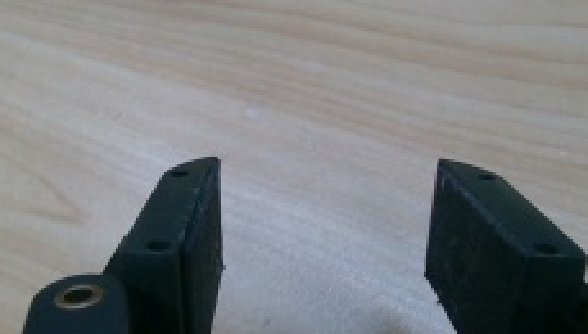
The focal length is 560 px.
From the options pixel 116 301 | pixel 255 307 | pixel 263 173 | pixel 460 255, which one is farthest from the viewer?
pixel 263 173

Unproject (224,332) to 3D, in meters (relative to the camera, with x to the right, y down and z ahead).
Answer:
(-0.015, 0.036, 0.118)

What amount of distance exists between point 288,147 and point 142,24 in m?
0.069

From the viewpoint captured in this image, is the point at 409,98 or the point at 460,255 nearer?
the point at 460,255

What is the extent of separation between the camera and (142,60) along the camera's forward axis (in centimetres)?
16.8

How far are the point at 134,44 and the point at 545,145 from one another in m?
0.122

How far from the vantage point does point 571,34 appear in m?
0.174

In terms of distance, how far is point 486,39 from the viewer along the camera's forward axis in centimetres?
17.3

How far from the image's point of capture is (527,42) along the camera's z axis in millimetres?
172

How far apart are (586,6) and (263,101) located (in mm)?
110

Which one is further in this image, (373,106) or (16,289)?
(373,106)

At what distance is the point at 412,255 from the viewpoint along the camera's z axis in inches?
5.09

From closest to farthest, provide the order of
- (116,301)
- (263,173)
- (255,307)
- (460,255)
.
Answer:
(116,301)
(460,255)
(255,307)
(263,173)

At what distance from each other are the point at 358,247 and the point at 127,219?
2.21 inches

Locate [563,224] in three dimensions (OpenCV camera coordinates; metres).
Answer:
(0.064, 0.014, 0.134)

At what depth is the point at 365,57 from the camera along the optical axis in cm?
16.8

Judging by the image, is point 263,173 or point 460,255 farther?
point 263,173

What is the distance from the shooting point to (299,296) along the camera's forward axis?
0.404 ft

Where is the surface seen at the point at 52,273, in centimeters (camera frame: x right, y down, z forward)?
(-5.6, 2.5, 12.6)

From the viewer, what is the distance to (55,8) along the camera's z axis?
18.3 cm

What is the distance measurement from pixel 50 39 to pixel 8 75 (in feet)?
0.059

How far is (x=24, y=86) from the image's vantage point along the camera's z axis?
0.533 feet
